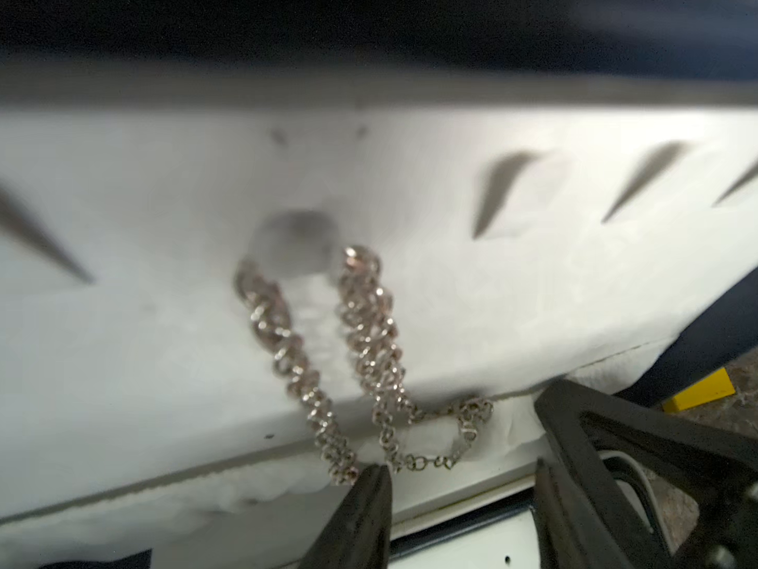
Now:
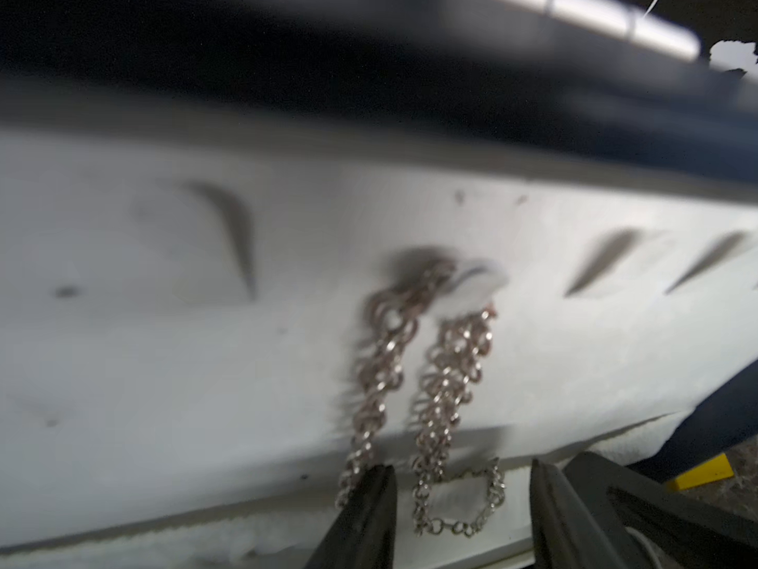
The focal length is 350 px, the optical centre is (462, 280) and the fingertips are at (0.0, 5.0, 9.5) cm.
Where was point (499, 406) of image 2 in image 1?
[451, 354]
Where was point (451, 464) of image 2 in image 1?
[421, 408]
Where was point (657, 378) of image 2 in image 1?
[628, 309]
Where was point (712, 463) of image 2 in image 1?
[707, 382]
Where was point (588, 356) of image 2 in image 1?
[534, 297]
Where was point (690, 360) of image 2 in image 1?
[659, 290]
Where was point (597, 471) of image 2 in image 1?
[570, 399]
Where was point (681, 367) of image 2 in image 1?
[652, 296]
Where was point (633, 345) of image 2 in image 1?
[585, 280]
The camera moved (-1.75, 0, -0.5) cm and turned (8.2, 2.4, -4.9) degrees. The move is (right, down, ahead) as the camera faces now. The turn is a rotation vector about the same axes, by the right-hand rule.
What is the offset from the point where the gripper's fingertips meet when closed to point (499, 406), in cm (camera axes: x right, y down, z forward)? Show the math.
Match in image 1: (451, 354)
Lens distortion: small
Corrected for the turn = (451, 354) rotated by (-8.2, -2.4, 4.9) degrees = (427, 407)
Parallax in x = 427 - 499 = -72 px
Pixels from centre = 427 - 462 = -35 px
Depth = (focal length * move right - pixels from centre * move ahead) / parallax = (350 * (-1.75) - (-35) * (-0.5)) / (-72) = (-612.5 - 17.5) / (-72) = -630 / (-72) = 8.8 cm
Right of the camera ~ 0.9 cm
Down from the camera ~ 2.9 cm
Offset = (right, down, depth) - fingertips = (0.9, 2.9, 8.8) - (0.0, 5.0, 9.5) = (0.9, -2.1, -0.7) cm
Would closing now pinch that exact spot? no
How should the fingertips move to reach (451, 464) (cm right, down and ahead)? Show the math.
Match in image 1: (421, 408)
Lens distortion: small
Corrected for the turn = (421, 408) rotated by (-8.2, -2.4, 4.9) degrees = (389, 464)
Parallax in x = 389 - 451 = -62 px
Pixels from centre = 389 - 462 = -73 px
Depth = (focal length * move right - pixels from centre * move ahead) / parallax = (350 * (-1.75) - (-73) * (-0.5)) / (-62) = (-612.5 - 36.5) / (-62) = -649 / (-62) = 10.5 cm
Right of the camera ~ -0.3 cm
Down from the camera ~ 5.2 cm
Offset = (right, down, depth) - fingertips = (-0.3, 5.2, 10.5) - (0.0, 5.0, 9.5) = (-0.3, 0.2, 1.0) cm
Would closing now pinch that exact spot? maybe
